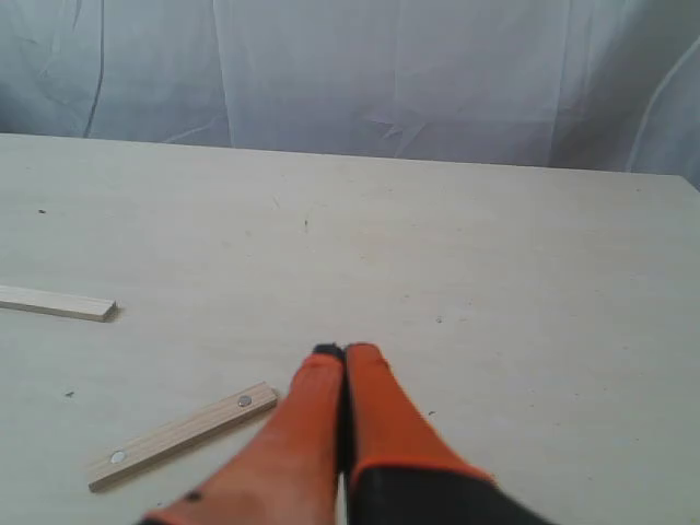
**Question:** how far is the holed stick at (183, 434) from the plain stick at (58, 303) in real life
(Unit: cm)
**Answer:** 16.3 centimeters

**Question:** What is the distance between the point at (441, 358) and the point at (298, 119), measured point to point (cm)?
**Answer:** 47.5 centimeters

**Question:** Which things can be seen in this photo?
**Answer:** Two wooden strips, a pale table, a greyish sheet and an orange and black gripper.

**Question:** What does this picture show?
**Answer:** A gripper with orange fingers reaches over a pale tabletop holding two flat wooden strips, with a greyish sheet hanging behind.

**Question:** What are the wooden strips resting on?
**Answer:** The pale tabletop

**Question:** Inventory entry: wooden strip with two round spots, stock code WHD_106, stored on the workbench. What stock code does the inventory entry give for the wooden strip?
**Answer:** WHD_106

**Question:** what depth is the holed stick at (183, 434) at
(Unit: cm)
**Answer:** 32.0 centimeters

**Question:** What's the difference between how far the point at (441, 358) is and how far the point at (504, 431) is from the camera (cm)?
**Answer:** 5.0 centimeters

